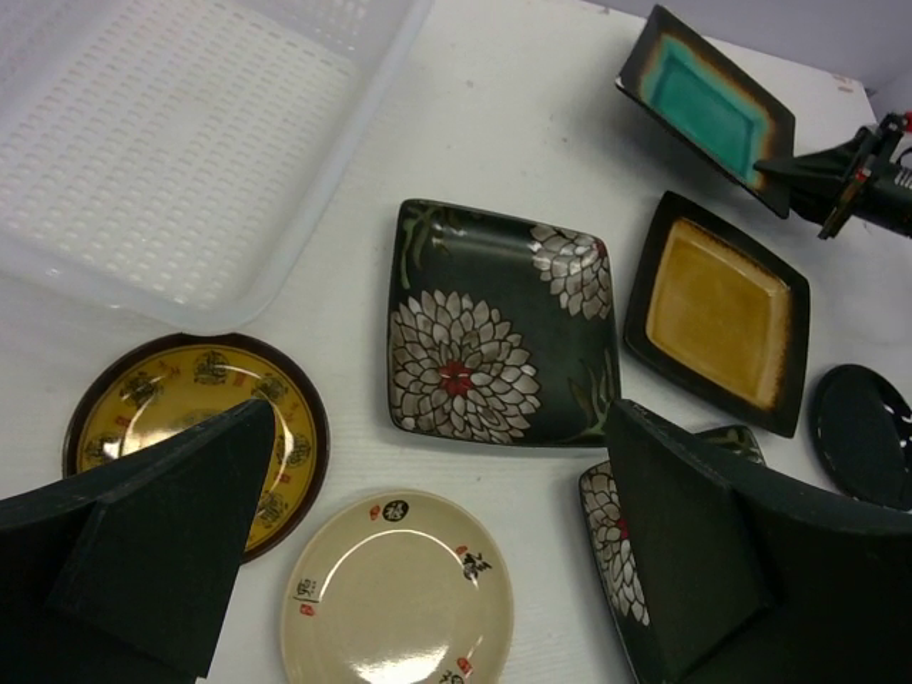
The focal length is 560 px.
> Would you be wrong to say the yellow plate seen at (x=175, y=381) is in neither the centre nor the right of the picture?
no
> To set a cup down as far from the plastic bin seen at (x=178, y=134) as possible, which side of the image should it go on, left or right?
right
